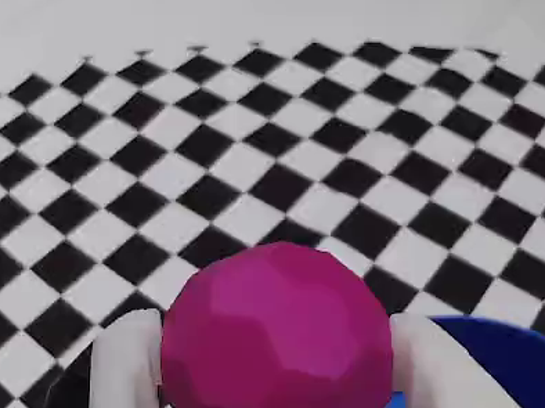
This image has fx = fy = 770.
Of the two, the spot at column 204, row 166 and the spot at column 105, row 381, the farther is the spot at column 204, row 166.
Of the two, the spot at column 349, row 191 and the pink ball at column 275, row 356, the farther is the spot at column 349, row 191.
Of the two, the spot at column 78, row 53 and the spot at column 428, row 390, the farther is the spot at column 78, row 53.
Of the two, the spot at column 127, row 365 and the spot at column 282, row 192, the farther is the spot at column 282, row 192.
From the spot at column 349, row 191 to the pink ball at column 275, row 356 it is 195 millimetres.
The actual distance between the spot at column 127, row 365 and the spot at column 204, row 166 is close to 202 millimetres.
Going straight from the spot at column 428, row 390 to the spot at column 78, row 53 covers 311 millimetres.
